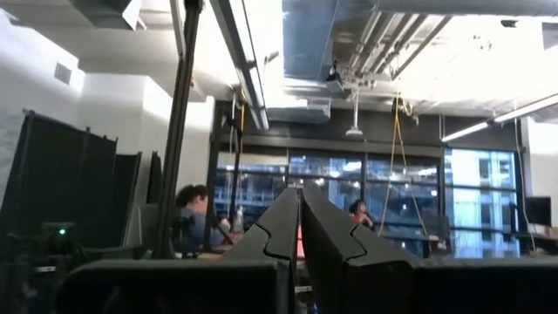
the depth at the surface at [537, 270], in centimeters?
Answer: ~3.5 centimeters.
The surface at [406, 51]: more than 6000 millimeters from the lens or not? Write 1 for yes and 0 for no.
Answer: 0
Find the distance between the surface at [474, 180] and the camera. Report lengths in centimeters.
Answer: ~403.6 centimeters.
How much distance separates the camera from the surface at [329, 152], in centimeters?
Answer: ~421.4 centimeters.
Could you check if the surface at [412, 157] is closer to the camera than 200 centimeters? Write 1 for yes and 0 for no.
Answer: 0
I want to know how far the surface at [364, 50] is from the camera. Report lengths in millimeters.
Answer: ~2940 millimeters.
